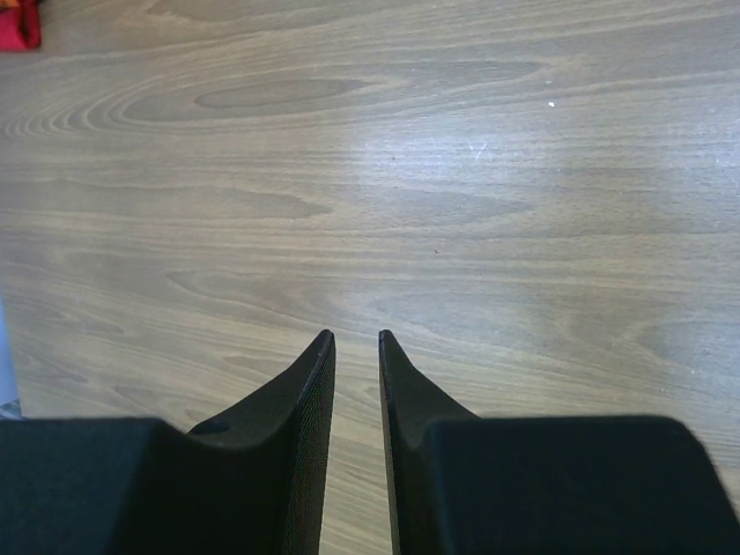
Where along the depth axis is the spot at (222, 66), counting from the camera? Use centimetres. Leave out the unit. 33.9
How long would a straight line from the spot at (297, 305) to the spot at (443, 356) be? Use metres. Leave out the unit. 0.119
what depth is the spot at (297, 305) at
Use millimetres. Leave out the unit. 346
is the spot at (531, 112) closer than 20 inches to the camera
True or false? True.
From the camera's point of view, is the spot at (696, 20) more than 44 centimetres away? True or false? False.
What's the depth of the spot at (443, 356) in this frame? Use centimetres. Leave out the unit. 29.4
